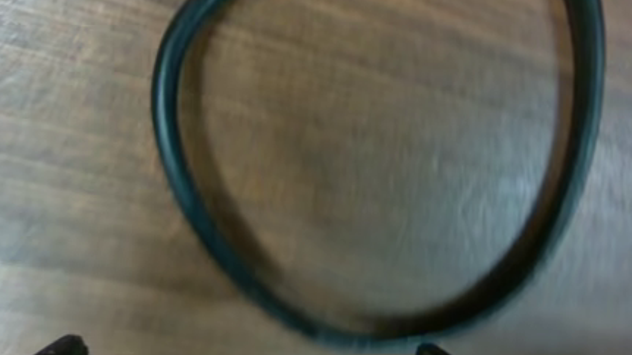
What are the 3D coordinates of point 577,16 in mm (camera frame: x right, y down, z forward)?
(63, -39, 126)

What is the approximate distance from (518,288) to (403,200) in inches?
1.79

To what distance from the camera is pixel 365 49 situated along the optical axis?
11.4cm

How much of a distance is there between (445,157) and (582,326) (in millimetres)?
73

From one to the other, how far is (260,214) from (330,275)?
2.6 centimetres

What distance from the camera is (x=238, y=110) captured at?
11.0 cm

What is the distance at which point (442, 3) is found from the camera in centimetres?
11.7

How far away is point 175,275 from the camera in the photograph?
0.377 feet

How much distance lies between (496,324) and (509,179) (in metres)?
0.043

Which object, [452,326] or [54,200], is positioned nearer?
[54,200]

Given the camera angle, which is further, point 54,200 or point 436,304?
point 436,304

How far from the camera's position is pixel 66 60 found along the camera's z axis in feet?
0.320

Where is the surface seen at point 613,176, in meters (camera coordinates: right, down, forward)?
(0.081, 0.000, 0.141)

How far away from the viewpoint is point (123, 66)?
0.101 metres

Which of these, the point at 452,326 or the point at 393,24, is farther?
the point at 452,326

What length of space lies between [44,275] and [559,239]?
0.137 meters

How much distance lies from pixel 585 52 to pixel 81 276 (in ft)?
0.451

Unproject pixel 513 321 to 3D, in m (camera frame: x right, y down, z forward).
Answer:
(0.057, 0.042, 0.144)

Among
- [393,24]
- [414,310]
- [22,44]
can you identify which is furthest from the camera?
[414,310]

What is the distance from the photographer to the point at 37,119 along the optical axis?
9.9 cm

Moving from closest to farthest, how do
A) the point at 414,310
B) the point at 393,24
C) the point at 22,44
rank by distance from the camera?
the point at 22,44
the point at 393,24
the point at 414,310

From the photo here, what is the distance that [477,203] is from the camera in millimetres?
132

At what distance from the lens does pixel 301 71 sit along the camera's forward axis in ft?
0.366
